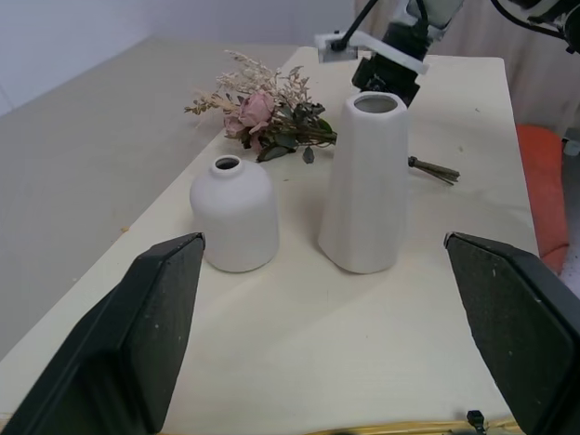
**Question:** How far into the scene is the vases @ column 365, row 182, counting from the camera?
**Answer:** 26.3 centimetres

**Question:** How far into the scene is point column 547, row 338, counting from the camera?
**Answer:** 6.4 centimetres

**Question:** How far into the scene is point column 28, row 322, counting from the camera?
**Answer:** 29.3 centimetres

